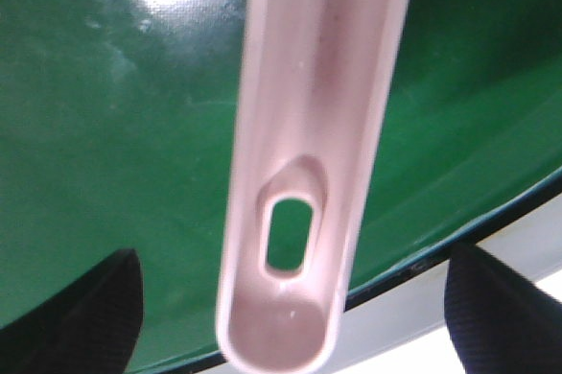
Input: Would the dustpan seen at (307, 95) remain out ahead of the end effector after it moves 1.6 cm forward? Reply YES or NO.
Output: YES
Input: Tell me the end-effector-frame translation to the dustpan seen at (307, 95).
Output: 0.4 cm right, 4.0 cm up, 3.2 cm forward
